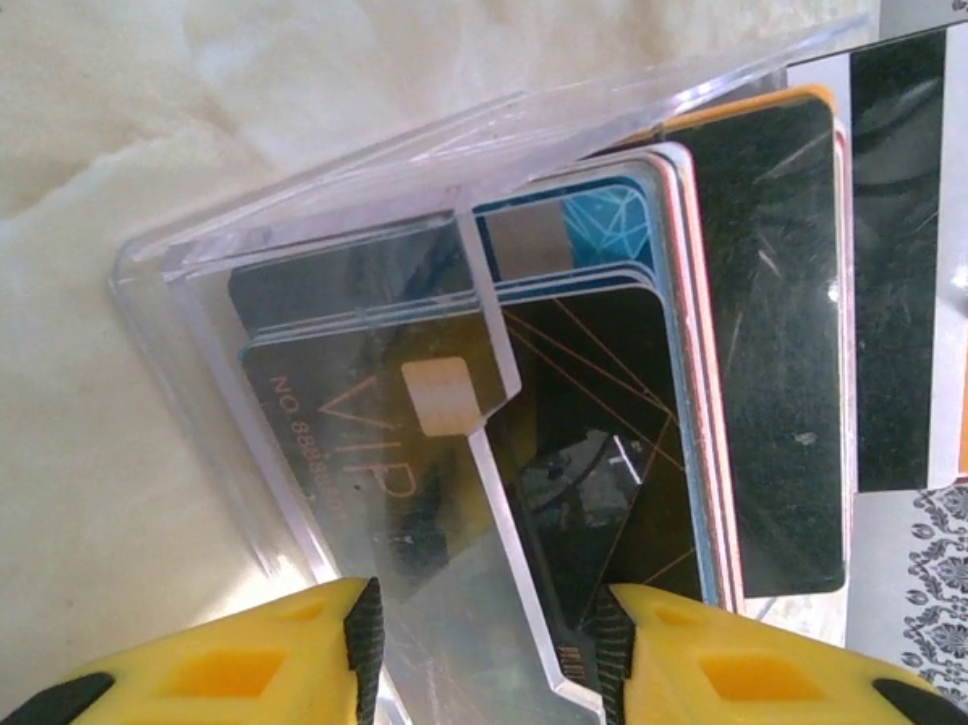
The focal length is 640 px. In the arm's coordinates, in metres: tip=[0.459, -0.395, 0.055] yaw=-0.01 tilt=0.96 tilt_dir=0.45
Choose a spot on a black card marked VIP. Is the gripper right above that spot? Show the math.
Black card marked VIP: at (382, 423)
Going straight down, the gripper lands at: (491, 611)
Error right in the image ≈ -0.016 m
Error up in the image ≈ 0.029 m
Image right, in the arm's axes = (cos(yaw), sin(yaw)) = (cos(-0.01), sin(-0.01)) = (1.000, -0.010)
Image up, in the arm's axes = (-sin(yaw), cos(yaw)) = (0.010, 1.000)
Move = error right × image right + error up × image up = -0.016 × (1.000, -0.010) + 0.029 × (0.010, 1.000) = (-0.016, 0.029) m
Goal = tip + move = (0.459, -0.395) + (-0.016, 0.029) = (0.443, -0.366) m
Length of the move = √((-0.016)² + 0.029²) = 0.033 m
Lined up (within 0.02 m)? 0.033 ≥ 0.02, so no
